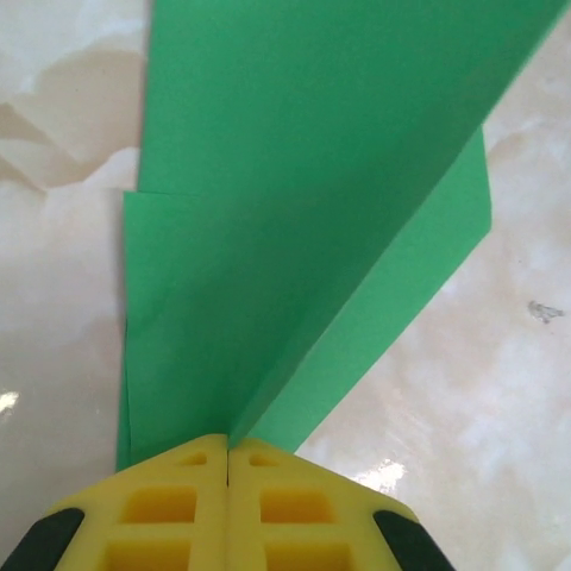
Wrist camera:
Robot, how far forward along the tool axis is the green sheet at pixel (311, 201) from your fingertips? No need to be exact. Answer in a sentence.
Along where the gripper points, the separation between its tips and the green sheet at pixel (311, 201) is 4 centimetres.
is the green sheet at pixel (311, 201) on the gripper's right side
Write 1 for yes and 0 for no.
1
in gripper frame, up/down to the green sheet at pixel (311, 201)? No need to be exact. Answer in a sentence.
The up/down offset of the green sheet at pixel (311, 201) from the tool axis, in the gripper's frame, is 4 centimetres up.
